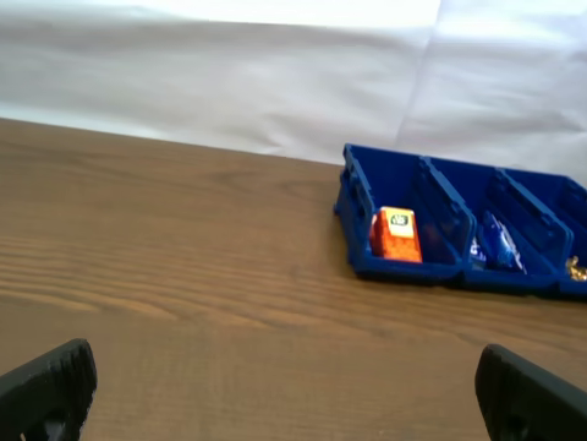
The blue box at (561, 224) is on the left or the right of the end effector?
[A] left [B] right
B
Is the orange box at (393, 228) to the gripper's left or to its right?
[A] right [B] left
A
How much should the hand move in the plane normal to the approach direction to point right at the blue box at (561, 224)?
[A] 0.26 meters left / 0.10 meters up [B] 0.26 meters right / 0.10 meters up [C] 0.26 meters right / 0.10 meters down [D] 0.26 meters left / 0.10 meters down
C
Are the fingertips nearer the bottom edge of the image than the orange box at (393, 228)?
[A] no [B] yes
B
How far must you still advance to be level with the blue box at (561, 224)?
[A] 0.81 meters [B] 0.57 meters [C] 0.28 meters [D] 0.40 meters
C
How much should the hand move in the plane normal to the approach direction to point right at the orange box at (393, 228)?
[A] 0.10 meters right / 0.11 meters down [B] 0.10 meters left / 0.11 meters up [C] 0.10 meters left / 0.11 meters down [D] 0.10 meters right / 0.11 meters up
A
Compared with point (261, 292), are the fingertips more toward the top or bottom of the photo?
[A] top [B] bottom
B
